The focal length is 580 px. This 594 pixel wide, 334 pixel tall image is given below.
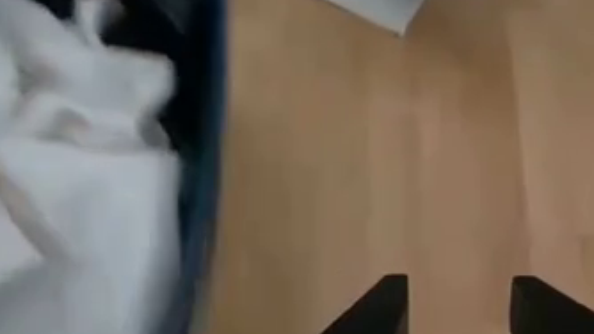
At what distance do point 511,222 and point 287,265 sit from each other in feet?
0.611

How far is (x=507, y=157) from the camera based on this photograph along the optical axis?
47.8cm

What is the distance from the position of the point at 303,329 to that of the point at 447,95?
0.239 metres

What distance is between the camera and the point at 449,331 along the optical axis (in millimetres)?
425

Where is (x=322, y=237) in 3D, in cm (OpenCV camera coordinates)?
(2.2, 5.6, 46.5)

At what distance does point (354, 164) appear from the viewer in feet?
1.604

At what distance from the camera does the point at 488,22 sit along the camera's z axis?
0.536 metres

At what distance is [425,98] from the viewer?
0.508 m

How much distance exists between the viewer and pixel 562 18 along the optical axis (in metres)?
0.531

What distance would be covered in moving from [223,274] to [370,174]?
14.2 cm

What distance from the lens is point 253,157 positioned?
50.0 cm

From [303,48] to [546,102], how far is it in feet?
0.746

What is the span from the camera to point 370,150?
492 mm

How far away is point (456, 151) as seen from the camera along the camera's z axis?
19.09 inches

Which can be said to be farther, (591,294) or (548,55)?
(548,55)

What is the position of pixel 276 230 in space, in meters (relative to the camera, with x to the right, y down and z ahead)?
(-0.015, 0.051, 0.472)

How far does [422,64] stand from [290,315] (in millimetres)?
252

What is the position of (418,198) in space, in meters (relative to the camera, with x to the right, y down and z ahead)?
(0.101, 0.026, 0.471)

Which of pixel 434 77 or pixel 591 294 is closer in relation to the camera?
pixel 591 294

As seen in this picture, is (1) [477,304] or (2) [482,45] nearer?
(1) [477,304]

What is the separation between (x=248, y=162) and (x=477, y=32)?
24.5cm
